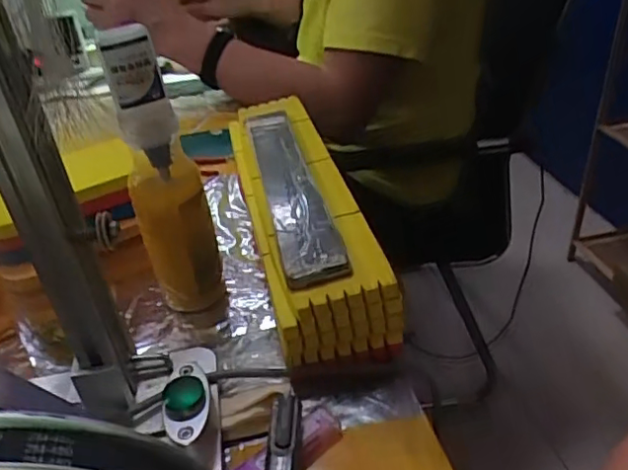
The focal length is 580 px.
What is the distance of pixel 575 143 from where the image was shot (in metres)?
1.464

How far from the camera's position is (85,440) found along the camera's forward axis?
0.130m

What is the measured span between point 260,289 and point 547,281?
1476mm

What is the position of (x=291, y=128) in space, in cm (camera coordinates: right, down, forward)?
(-2.3, -10.9, 59.4)

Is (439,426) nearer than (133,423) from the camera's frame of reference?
No

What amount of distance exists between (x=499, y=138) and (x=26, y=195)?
0.794 m

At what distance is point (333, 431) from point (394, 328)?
0.081 metres

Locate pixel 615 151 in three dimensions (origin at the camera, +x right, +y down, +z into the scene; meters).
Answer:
(0.809, -0.224, 1.557)

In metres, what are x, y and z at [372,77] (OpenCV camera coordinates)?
(0.081, -0.218, 0.805)

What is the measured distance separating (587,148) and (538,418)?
0.689m

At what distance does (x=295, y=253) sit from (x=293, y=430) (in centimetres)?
11.7

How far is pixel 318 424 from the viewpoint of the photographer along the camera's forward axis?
35.4 centimetres

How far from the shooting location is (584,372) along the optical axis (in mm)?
1429

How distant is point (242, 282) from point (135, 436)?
0.370 metres

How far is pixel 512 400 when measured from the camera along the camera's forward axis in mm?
1365

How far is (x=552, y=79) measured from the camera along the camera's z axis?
0.985 m

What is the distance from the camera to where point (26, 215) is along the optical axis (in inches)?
11.01

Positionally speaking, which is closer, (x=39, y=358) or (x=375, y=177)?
(x=39, y=358)

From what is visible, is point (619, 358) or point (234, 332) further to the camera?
point (619, 358)

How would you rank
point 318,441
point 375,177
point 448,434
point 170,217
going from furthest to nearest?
point 448,434, point 375,177, point 170,217, point 318,441

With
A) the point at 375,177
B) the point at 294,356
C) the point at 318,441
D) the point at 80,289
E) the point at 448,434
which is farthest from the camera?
the point at 448,434

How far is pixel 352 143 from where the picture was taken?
0.930 meters

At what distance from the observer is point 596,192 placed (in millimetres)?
1613
